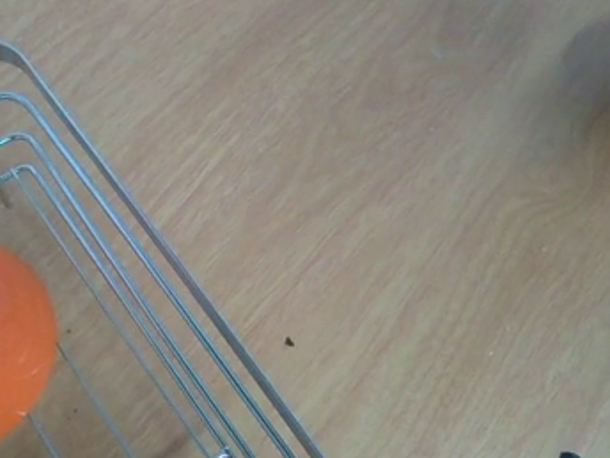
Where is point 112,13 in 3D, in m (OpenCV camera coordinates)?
(-0.129, -0.144, 0.456)

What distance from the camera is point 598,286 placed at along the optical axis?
0.43 metres

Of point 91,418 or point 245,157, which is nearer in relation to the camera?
point 91,418

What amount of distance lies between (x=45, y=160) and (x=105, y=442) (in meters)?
0.17

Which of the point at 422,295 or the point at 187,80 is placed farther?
the point at 187,80

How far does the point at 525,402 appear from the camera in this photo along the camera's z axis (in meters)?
0.40

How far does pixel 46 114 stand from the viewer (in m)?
0.42

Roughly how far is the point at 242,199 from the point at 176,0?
155mm

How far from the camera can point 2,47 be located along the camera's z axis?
29.9cm

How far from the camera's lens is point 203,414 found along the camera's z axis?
0.36 metres

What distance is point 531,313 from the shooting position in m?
0.42

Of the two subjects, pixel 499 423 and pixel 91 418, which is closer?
pixel 91 418

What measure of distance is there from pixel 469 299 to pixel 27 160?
27.3 centimetres

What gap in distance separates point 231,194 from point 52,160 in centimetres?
11.0

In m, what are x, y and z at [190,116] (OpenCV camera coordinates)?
(-0.072, -0.071, 0.433)

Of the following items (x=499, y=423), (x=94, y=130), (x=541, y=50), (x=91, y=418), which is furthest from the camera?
(x=541, y=50)

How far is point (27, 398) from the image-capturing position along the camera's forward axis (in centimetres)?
31.0

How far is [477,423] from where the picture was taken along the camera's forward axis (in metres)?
0.39

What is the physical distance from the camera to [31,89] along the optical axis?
16.56 inches

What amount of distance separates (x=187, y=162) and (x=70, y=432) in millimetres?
172

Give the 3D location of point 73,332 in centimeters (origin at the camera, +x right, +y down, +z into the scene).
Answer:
(-12.6, 5.7, 36.4)

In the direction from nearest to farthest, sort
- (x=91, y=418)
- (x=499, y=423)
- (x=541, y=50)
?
(x=91, y=418) → (x=499, y=423) → (x=541, y=50)

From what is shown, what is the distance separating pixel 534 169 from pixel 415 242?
98mm
